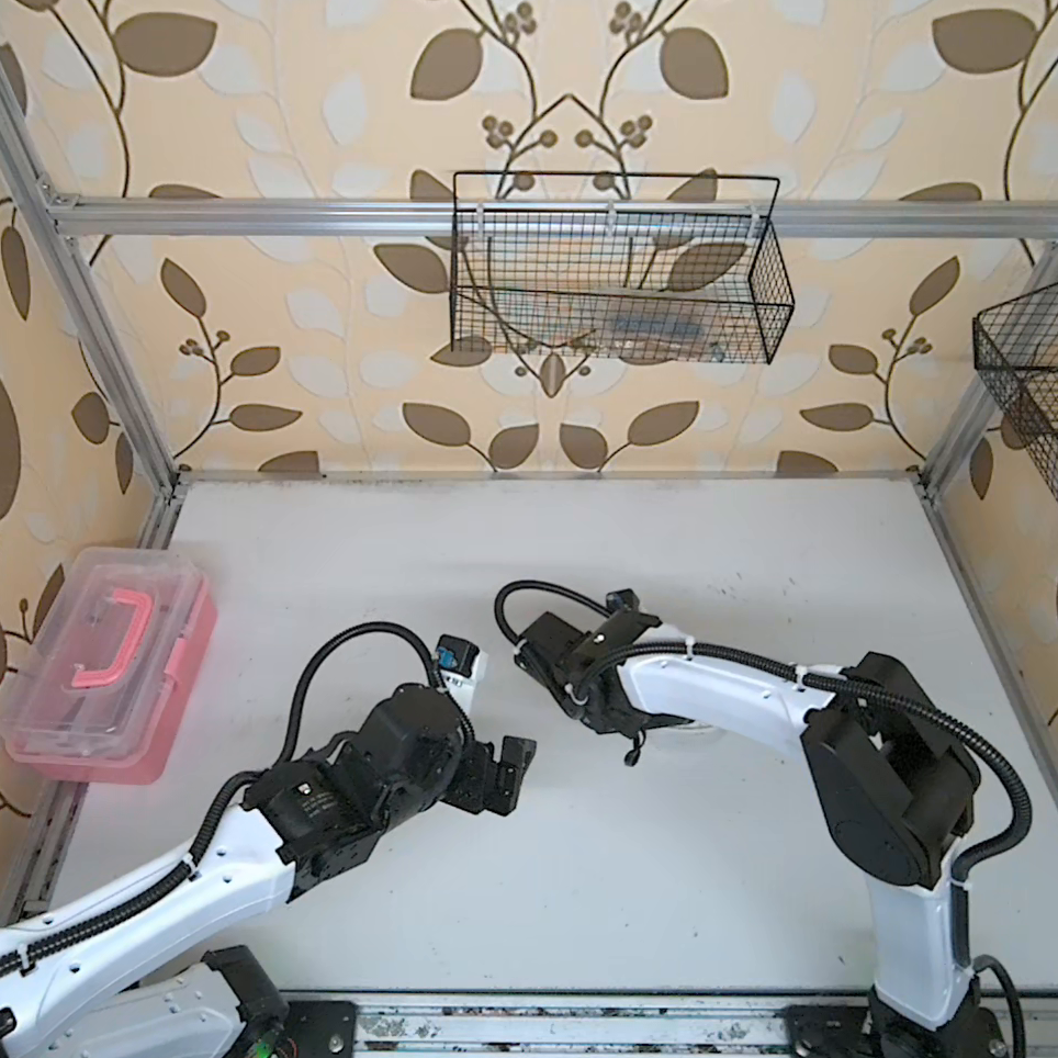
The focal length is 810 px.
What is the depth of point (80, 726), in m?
0.885
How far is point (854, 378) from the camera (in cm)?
110.9
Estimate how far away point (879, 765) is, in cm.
54.9
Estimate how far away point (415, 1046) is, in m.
0.765
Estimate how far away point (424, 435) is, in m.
1.214
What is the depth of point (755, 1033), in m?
0.766
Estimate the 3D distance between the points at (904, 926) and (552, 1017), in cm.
35.7
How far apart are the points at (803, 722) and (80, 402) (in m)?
0.960
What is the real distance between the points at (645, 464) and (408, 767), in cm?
76.8
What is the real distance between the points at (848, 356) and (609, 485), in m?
0.374
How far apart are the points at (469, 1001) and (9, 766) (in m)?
0.547
